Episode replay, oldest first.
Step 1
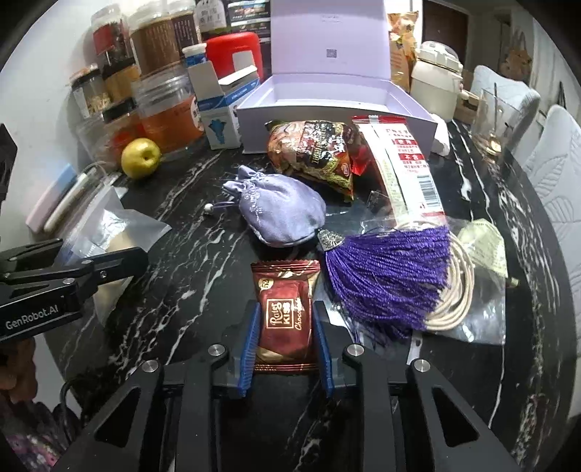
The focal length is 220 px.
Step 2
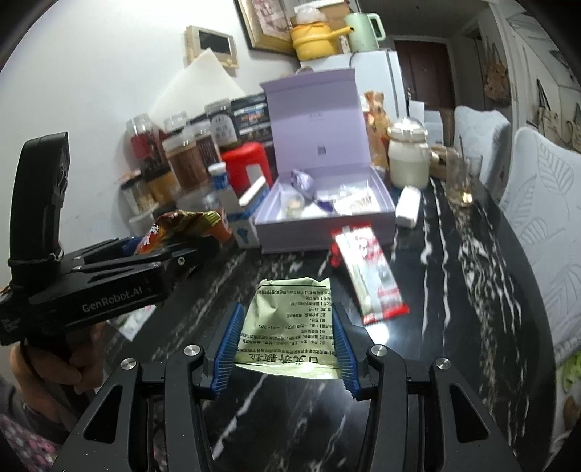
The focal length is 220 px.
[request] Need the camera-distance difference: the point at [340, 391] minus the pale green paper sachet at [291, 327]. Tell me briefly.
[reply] Approximately 7.2cm.
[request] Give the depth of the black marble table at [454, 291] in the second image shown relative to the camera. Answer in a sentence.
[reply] The camera is 22.3cm from the black marble table at [454, 291] in the second image shown.
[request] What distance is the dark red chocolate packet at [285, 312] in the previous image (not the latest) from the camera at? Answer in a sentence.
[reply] The dark red chocolate packet at [285, 312] in the previous image (not the latest) sits about 11.6cm away.
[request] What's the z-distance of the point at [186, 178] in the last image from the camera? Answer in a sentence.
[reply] The depth is 34.5cm.
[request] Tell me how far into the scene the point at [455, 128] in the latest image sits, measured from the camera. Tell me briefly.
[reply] Around 64.0cm.
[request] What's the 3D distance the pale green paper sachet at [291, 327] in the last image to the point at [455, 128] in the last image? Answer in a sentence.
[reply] The distance is about 104.5cm.
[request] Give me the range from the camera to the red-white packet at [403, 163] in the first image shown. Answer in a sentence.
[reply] The depth is 16.0cm.
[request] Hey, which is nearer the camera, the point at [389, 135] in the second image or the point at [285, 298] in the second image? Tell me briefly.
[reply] The point at [285, 298] in the second image, it seems.
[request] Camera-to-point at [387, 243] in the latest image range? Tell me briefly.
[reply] Close to 32.7cm.
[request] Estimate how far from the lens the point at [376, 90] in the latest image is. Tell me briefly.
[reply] 82.7cm or so.
